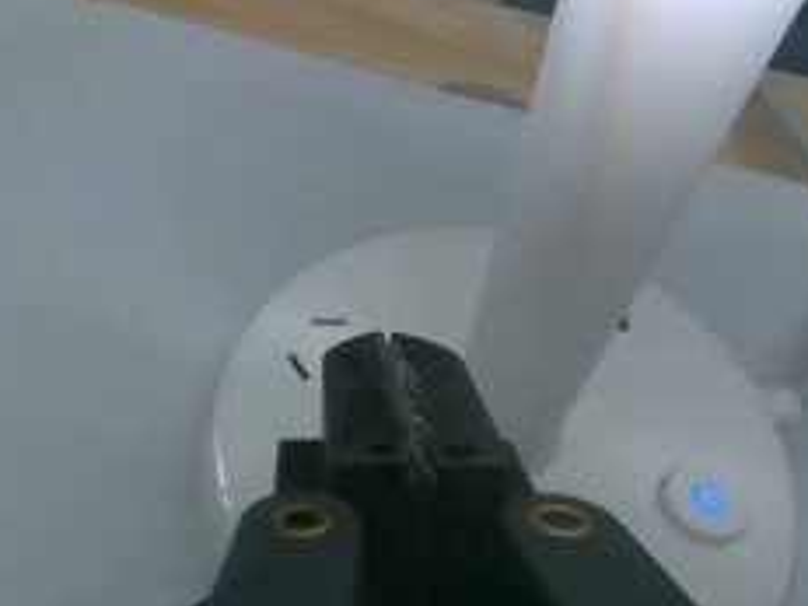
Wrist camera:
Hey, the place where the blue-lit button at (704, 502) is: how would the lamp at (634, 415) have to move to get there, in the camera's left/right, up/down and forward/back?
right: 0.3 in, down: 0.6 in, back: 0.5 in
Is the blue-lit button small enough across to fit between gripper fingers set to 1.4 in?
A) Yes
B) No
A
